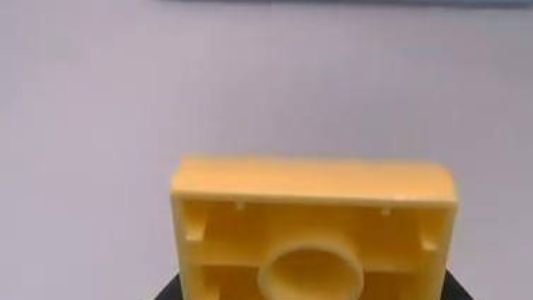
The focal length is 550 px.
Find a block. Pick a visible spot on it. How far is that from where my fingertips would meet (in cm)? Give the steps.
Where the fingertips would meet: pixel (309, 288), depth: about 9.5 cm
Block: pixel (311, 259), depth: about 6.9 cm
Ahead = object depth - fingertip depth = 6.9 - 9.5 = -2.6 cm
Right of the fingertips: about 0.0 cm
Down from the fingertips: about -1.3 cm
Straight-line distance = sqrt(ahead^2 + right^2 + down^2) = sqrt((-2.6)^2 + 0.0^2 + (-1.3)^2) = 2.9 cm
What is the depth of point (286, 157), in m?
0.387
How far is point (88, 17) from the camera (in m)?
0.492
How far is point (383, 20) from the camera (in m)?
0.485
